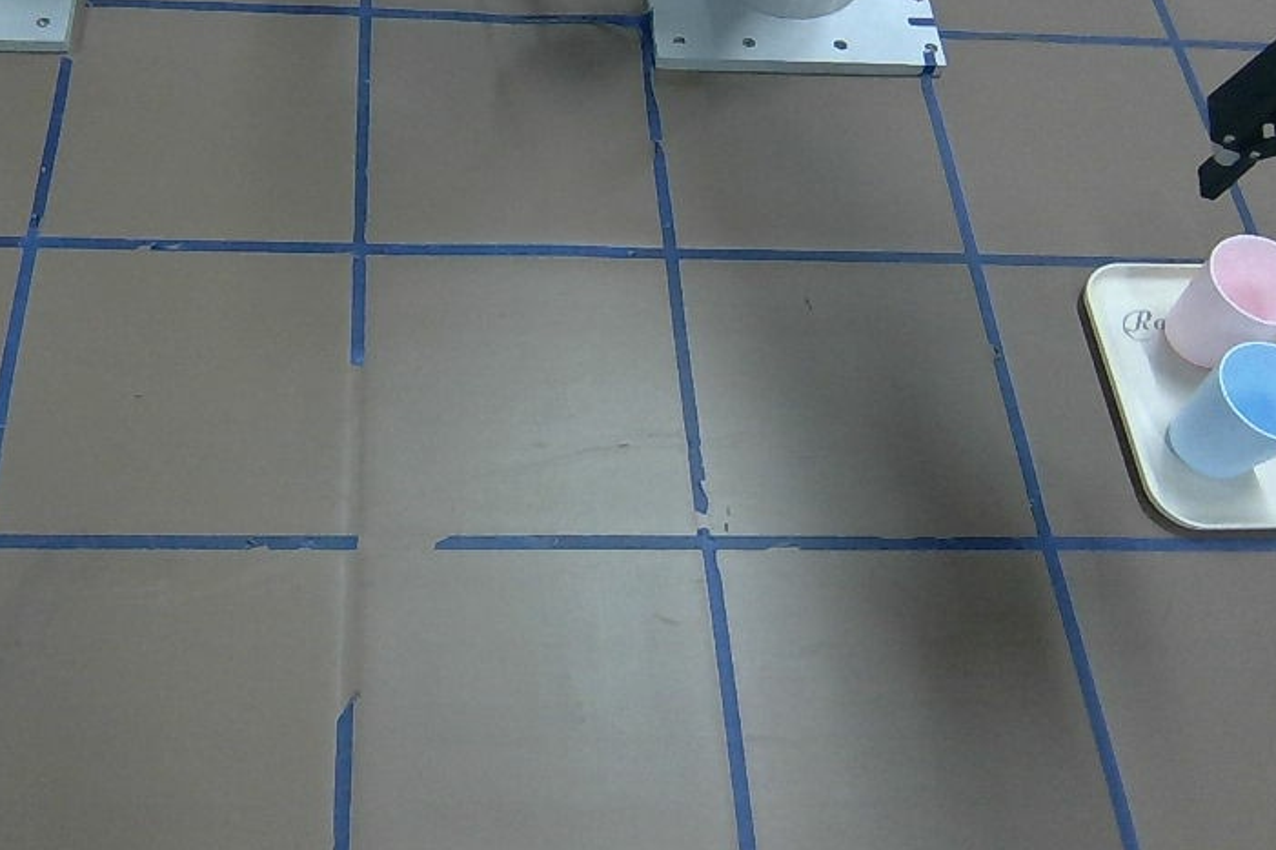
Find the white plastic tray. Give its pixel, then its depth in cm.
(1131, 308), 97.2 cm
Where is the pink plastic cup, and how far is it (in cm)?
(1245, 290), 93.4 cm
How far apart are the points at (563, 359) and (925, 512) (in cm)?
27.4
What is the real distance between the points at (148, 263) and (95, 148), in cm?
11.8
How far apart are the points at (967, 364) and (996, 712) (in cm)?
25.8
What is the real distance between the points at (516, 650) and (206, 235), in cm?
39.4
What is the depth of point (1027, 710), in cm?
82.0
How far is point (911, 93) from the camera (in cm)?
107.7
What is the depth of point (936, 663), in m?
0.831
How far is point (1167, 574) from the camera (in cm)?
86.9
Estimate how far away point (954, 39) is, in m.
1.105
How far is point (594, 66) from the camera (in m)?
1.077
